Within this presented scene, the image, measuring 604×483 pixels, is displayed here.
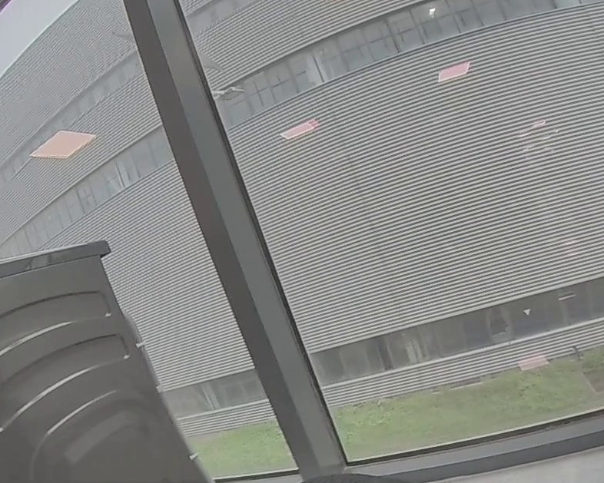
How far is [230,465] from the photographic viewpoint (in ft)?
3.938

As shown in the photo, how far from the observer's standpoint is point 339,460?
100.1 cm

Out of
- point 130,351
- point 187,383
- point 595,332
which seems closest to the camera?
point 130,351

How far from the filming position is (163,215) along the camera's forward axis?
112.0 centimetres

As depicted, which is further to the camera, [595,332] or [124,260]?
[124,260]

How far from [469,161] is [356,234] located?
0.314 m

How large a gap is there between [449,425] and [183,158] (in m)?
0.957

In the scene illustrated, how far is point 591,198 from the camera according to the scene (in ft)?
2.655

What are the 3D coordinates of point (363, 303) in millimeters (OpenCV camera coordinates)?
(156, 154, 990)

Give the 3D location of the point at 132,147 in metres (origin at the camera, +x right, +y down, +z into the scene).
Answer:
(-0.480, -0.284, 1.123)

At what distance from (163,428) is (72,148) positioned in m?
0.964

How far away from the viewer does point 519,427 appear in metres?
0.903

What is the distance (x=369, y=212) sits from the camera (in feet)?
3.158

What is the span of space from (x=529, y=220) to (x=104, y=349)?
3.031 feet

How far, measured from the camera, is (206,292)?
110.0 cm

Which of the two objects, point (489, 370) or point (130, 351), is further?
point (489, 370)

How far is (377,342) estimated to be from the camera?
3.252ft

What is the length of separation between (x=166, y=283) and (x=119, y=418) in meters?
0.581

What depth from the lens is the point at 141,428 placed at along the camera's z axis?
2.051ft

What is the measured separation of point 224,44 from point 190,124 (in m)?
0.276

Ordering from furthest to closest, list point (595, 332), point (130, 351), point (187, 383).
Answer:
point (187, 383), point (595, 332), point (130, 351)

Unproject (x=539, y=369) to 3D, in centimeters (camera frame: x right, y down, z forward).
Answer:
(61.0, 30.2, 88.0)
